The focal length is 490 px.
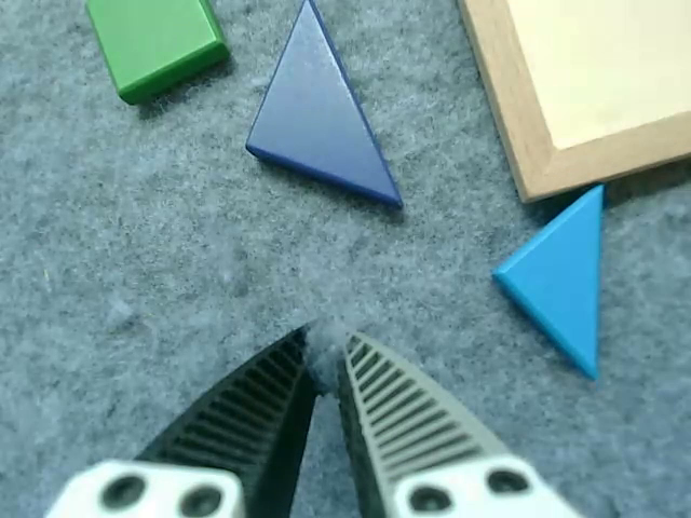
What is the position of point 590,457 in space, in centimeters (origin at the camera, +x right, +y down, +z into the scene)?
(6.0, 4.9, 12.1)

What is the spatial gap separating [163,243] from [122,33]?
0.204 feet

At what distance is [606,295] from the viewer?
0.12 metres

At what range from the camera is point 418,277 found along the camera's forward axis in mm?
131

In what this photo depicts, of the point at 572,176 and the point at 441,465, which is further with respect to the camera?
the point at 572,176

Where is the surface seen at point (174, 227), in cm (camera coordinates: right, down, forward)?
(-5.1, -1.0, 14.5)

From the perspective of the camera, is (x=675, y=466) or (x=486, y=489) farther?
(x=675, y=466)

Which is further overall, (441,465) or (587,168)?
(587,168)

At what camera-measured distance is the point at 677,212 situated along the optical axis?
0.401ft

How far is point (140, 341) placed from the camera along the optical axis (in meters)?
0.14

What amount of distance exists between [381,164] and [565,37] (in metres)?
0.06

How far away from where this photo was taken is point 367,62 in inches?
5.48

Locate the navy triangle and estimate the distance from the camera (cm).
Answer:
(320, 120), 13.1 cm

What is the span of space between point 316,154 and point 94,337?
8.6cm

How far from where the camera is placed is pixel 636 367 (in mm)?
121

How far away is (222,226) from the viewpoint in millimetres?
142

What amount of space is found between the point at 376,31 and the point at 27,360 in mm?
143

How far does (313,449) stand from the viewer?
131 mm
